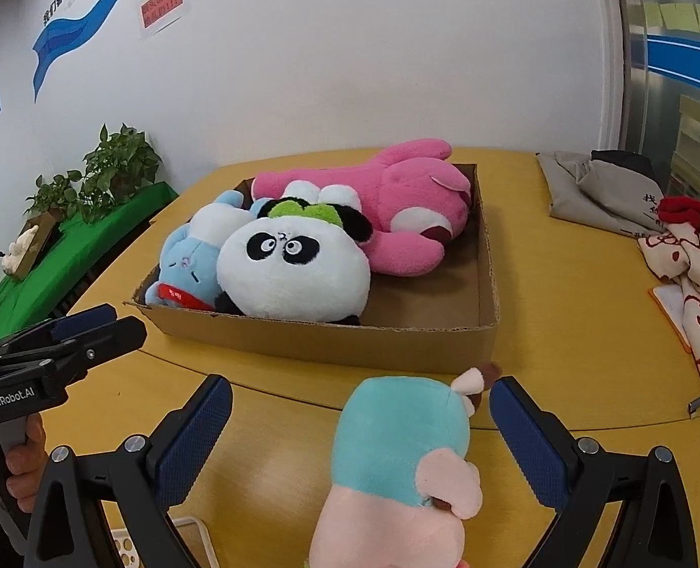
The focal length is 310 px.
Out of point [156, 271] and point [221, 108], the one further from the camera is point [221, 108].
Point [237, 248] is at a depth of 12.0 inches.
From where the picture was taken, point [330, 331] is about 10.5 inches away.
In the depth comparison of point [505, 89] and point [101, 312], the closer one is point [101, 312].
